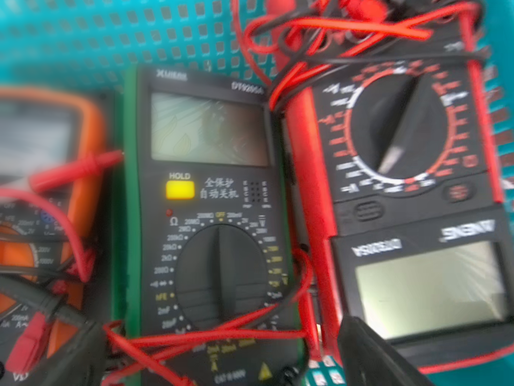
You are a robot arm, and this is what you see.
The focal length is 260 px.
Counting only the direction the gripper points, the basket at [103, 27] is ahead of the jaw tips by 4.9 in.
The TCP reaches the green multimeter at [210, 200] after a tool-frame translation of 0.2 in to the left, 1.0 in up and 1.7 in forward.
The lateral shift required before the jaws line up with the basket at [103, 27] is 3.0 in to the left.
